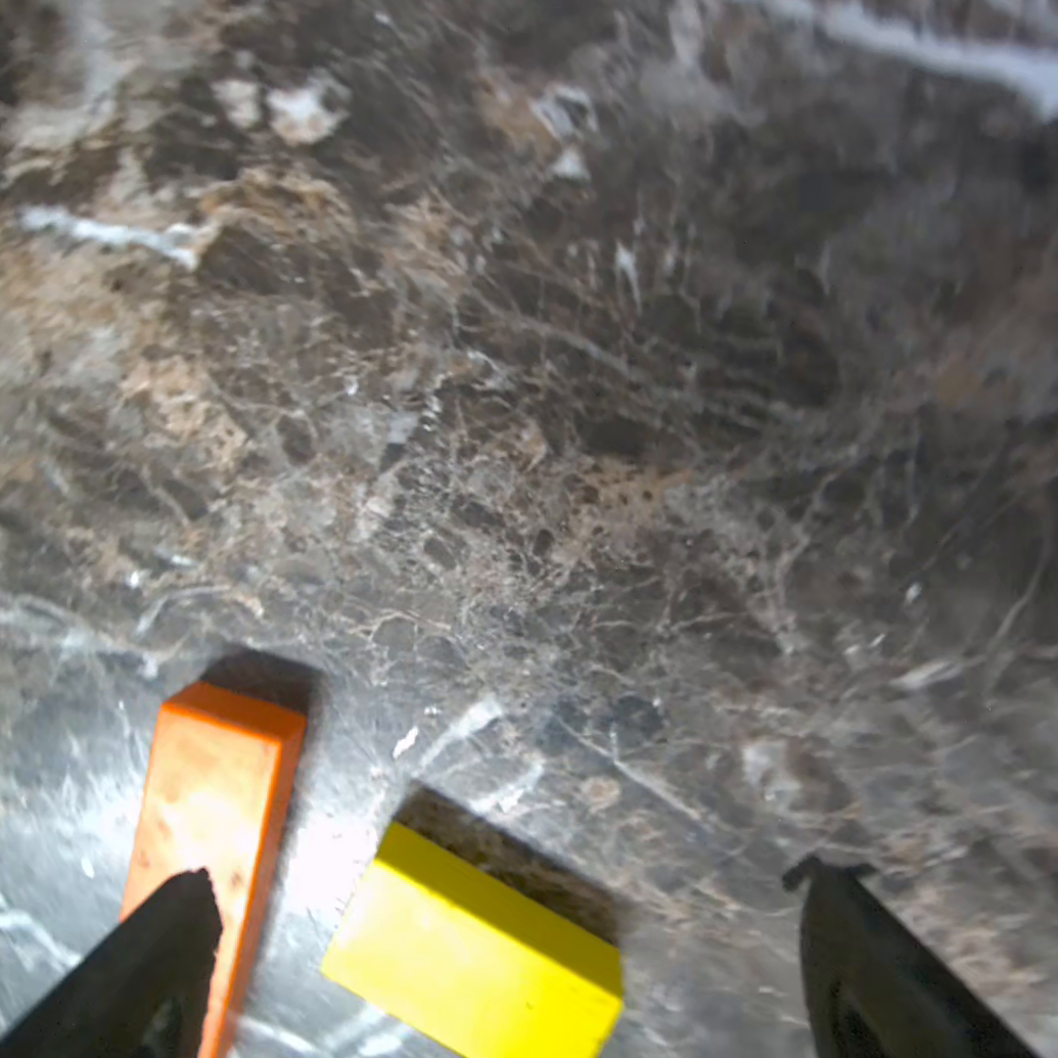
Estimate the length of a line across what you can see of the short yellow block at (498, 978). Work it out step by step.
Actual size ≈ 6.2 cm
Opposite edges: (352, 895), (606, 1041)
Size in the image = √((606 − 352)² + (1041 − 895)²) = 293 px
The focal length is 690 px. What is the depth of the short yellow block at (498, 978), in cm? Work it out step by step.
Depth = focal length × actual size ÷ size in the image = 690 × 6.2 ÷ 293 = 14.6 cm
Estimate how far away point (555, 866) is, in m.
0.159
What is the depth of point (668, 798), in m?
0.154
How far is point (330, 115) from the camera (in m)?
0.145
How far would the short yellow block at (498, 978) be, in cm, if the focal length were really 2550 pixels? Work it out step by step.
Depth = focal length × actual size ÷ size in the image = 2550 × 6.2 ÷ 293 = 54.0 cm
